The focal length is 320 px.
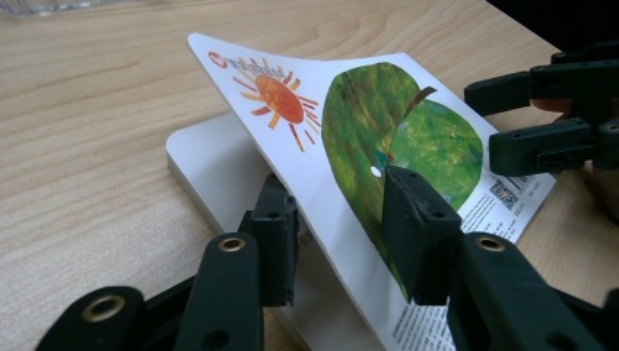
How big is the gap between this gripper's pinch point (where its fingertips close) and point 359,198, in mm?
13

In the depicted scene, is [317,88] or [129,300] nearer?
[129,300]

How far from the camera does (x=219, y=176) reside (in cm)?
12.6

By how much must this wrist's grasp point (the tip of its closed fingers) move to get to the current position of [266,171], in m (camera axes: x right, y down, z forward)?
(-0.027, -0.009, 0.016)

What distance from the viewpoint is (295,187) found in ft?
0.285

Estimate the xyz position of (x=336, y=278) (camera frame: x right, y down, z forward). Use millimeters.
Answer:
(9, 35, 107)

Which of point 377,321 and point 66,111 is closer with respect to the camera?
point 377,321

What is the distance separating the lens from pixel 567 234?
188mm

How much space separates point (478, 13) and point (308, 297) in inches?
16.64

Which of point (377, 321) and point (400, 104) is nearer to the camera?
point (377, 321)

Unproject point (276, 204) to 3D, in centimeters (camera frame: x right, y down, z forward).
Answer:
(-0.8, 0.7, 7.9)

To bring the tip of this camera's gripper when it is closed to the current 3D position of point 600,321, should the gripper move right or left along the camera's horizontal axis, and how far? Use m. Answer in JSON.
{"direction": "right", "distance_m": 0.041}

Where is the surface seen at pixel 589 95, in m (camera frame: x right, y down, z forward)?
(0.168, -0.048, 0.189)

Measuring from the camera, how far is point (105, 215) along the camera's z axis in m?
0.115

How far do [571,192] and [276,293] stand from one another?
23.6cm

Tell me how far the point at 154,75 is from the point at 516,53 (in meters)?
0.370

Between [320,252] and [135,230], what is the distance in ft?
0.223

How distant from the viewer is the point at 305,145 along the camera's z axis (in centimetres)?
9.9

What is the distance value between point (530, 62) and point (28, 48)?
42.9cm

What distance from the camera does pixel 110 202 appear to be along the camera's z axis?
0.118 m

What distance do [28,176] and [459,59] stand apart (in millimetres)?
317

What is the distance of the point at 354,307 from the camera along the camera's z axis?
10.2 cm

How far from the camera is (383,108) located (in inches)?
6.47

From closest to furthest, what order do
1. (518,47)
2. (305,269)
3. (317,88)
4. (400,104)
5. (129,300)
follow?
(129,300)
(305,269)
(317,88)
(400,104)
(518,47)

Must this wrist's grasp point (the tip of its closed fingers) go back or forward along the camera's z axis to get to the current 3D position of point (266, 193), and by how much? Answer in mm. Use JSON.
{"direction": "back", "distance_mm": 29}

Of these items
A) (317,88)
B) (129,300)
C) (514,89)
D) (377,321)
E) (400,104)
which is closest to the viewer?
(129,300)

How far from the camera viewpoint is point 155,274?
10.9cm
